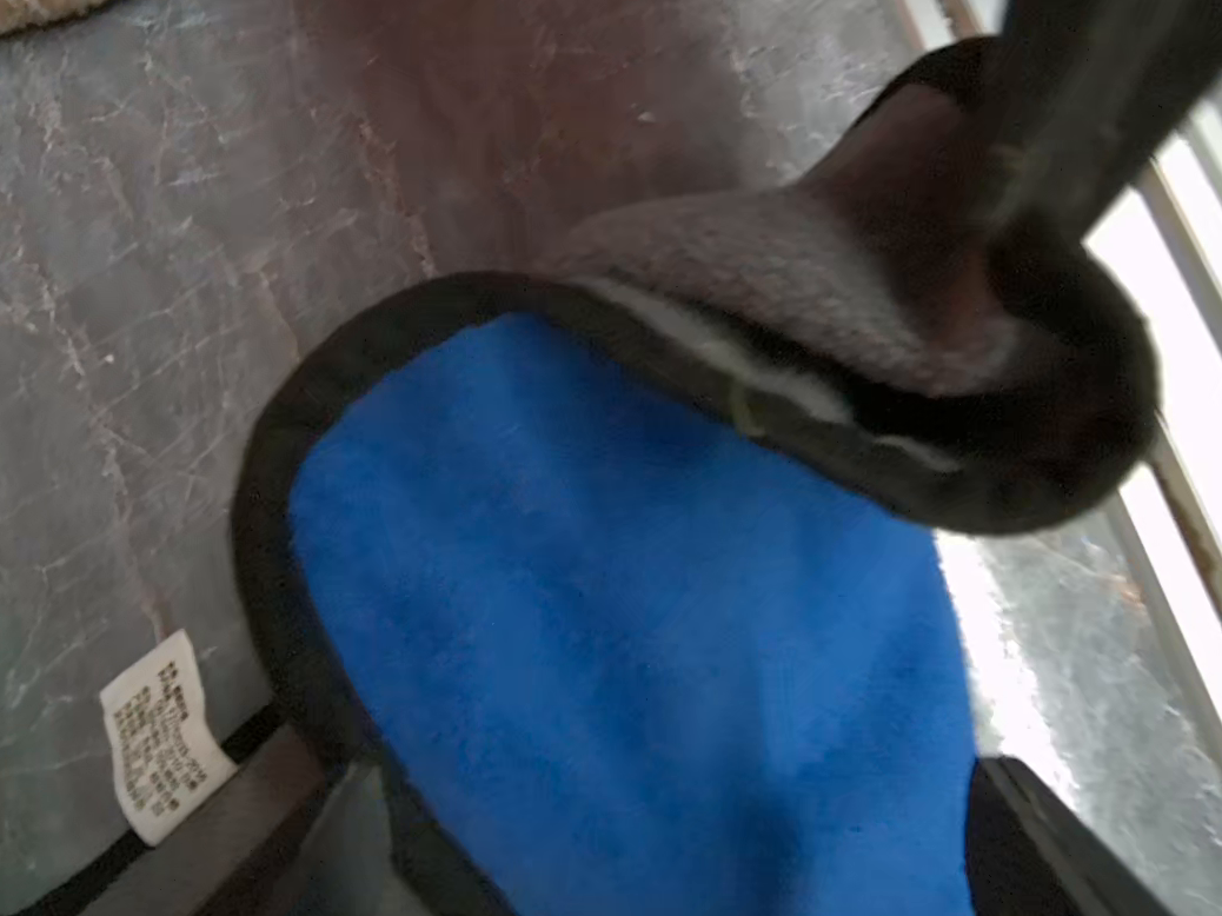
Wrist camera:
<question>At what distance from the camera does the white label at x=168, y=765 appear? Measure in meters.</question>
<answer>0.169</answer>
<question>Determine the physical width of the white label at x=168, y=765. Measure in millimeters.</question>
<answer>20</answer>
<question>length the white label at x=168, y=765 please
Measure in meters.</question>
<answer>0.032</answer>
